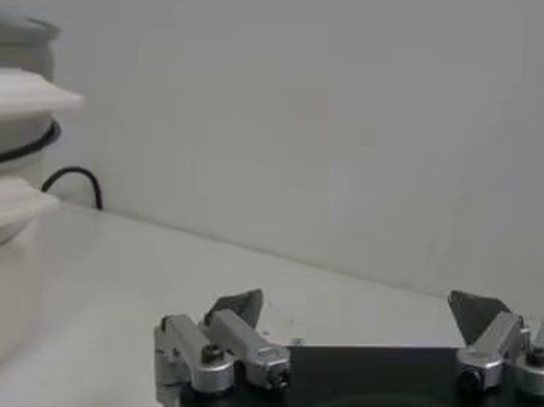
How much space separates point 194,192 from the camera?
59.2cm

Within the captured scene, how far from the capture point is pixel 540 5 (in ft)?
1.358

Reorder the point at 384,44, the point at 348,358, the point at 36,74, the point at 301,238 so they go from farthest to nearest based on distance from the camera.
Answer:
the point at 301,238 → the point at 384,44 → the point at 36,74 → the point at 348,358

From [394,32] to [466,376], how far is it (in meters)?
0.395

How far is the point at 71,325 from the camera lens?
0.413 meters

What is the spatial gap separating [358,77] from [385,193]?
0.126 metres

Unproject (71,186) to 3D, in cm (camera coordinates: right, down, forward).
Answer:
(-24.6, -2.2, 64.4)

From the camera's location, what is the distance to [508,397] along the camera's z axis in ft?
0.455

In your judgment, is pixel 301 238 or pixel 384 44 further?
pixel 301 238

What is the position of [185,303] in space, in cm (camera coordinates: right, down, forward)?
(-7.6, 9.0, 46.0)

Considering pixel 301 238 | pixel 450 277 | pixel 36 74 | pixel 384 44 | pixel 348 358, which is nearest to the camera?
pixel 348 358

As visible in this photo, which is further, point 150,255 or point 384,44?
point 150,255

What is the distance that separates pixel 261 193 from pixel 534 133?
0.967 ft

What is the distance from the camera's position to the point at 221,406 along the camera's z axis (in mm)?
141

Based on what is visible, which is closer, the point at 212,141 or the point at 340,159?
the point at 340,159

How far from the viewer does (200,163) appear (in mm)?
577

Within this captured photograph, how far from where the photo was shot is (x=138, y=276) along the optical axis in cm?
49.8

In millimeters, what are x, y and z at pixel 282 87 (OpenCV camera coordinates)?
(12, -123, 520)

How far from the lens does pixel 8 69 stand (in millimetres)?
283

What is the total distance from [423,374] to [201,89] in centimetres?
45.7

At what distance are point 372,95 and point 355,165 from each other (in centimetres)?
7.6

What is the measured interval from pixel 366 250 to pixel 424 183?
10.1cm

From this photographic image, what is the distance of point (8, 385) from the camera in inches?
13.58
